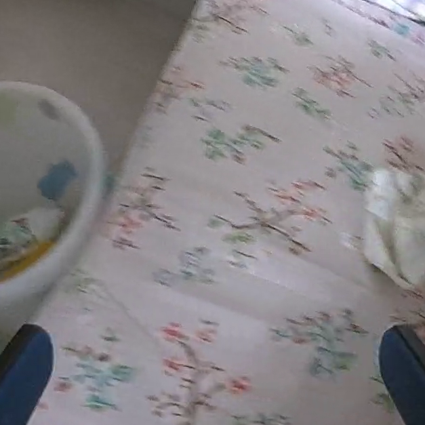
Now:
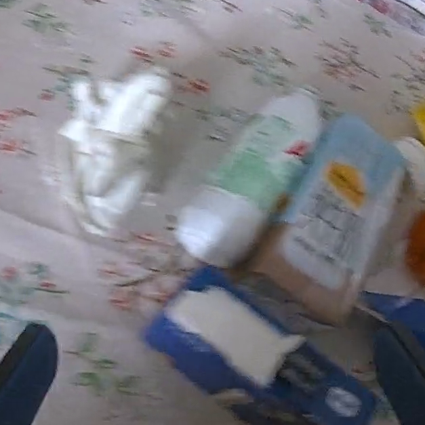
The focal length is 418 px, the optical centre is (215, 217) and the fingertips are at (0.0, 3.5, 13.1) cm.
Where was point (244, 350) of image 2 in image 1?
out of view
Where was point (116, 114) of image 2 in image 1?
out of view
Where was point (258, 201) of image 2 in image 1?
out of view
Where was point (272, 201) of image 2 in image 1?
out of view
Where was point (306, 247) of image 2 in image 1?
out of view
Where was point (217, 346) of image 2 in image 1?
out of view
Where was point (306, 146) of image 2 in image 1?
out of view
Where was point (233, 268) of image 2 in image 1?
out of view
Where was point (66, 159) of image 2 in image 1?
[375, 230]
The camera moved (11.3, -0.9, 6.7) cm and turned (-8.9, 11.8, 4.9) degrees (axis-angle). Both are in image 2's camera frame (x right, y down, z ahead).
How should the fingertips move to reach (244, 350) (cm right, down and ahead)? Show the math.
In image 1: out of view, so can't triangulate
Depth ≈ 13.6 cm
Right of the camera ≈ 1.0 cm
Down from the camera ≈ 4.5 cm
Offset = (right, down, depth) − fingertips = (1.0, 4.5, 13.6) − (0.0, 3.5, 13.1) = (1.0, 1.0, 0.5) cm
Would the fingertips close on that exact spot? maybe
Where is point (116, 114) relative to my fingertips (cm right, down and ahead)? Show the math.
In image 1: out of view, so can't triangulate
Depth ≈ 15.2 cm
Right of the camera ≈ -3.7 cm
Down from the camera ≈ -3.9 cm
Offset = (right, down, depth) − fingertips = (-3.7, -3.9, 15.2) − (0.0, 3.5, 13.1) = (-3.7, -7.4, 2.1) cm
Would the fingertips close on that exact spot? no
